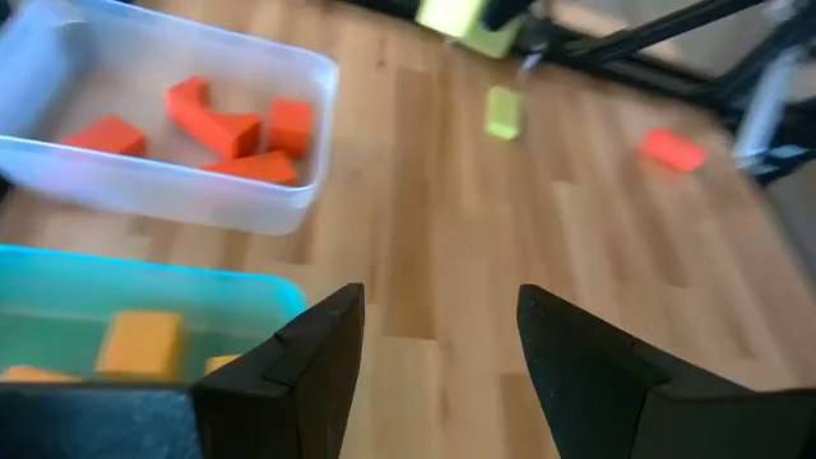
the teal bin located at [66, 291] offset from the fingertips along pointing direction:
0.09 meters
remaining stroke from the gripper tips to the orange block located at [109, 135]:
0.18 meters
jaw alignment to the orange block located at [109, 135]:
Left: 0.21 meters, then up: 0.02 meters
gripper move toward the light green block located at [502, 114]:
Right: 0.08 meters, then up: 0.03 meters, then forward: 0.35 meters
TCP lateral offset to the teal bin located at [66, 291]:
Left: 0.19 meters
